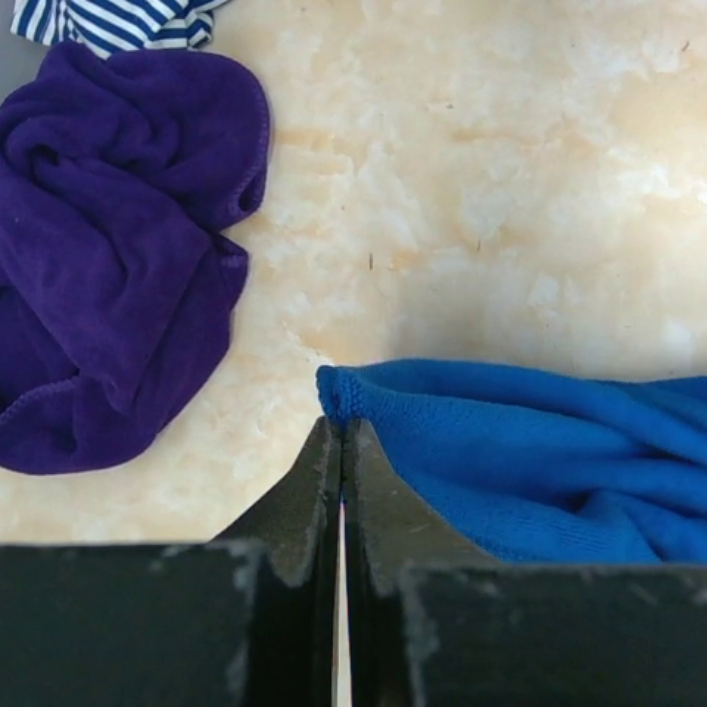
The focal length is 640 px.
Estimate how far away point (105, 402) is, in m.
0.338
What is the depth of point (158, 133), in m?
0.349
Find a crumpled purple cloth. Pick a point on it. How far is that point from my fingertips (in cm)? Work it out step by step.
Where the fingertips would meet: pixel (344, 436), depth ≈ 14.9 cm
Crumpled purple cloth: pixel (93, 265), depth ≈ 31.8 cm
Forward = object depth - fingertip depth = 31.8 - 14.9 = 16.9 cm
Right of the fingertips ≈ -12.6 cm
Down from the fingertips ≈ -6.3 cm
Straight-line distance = √(forward² + right² + down²) = √(16.9² + (-12.6)² + (-6.3)²) = 22.0 cm
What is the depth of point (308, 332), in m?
0.341
